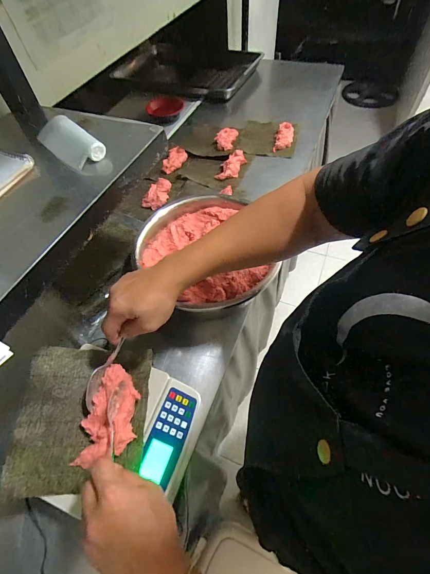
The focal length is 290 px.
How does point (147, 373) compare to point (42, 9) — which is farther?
point (42, 9)

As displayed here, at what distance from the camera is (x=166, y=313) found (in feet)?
1.292

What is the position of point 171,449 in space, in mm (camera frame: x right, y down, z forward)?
(-68, 255, 450)

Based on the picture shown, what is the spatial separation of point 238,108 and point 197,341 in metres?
1.012

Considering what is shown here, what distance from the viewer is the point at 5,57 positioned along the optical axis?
462 millimetres

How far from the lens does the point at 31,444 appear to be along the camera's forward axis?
1.313 feet

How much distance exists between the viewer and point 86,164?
1.330 feet

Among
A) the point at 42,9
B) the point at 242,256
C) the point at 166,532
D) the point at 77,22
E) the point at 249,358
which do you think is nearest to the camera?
the point at 166,532

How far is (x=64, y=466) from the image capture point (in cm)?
40.2

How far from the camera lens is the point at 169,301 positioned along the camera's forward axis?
0.390 meters

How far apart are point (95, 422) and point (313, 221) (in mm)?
410

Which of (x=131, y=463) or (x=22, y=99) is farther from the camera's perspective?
(x=22, y=99)

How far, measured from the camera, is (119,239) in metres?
0.652

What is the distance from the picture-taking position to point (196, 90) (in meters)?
1.129

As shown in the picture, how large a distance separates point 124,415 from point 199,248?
0.266 m

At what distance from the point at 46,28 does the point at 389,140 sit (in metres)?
0.708

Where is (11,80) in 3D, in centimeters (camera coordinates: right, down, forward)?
(-34.5, -35.1, 48.7)

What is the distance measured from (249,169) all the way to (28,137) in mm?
572

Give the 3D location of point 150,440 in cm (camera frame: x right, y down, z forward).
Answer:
(-9.9, 23.6, 44.1)

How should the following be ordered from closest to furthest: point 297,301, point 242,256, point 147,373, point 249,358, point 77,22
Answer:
point 242,256
point 147,373
point 77,22
point 249,358
point 297,301

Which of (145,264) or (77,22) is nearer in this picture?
(145,264)

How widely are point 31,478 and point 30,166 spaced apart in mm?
433

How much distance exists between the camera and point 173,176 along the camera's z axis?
33.29 inches
